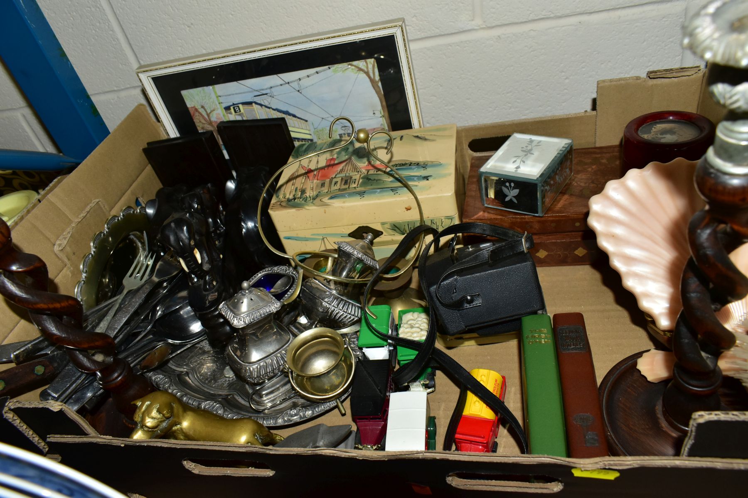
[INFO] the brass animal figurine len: 12.6cm
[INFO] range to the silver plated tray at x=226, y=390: 67.6cm
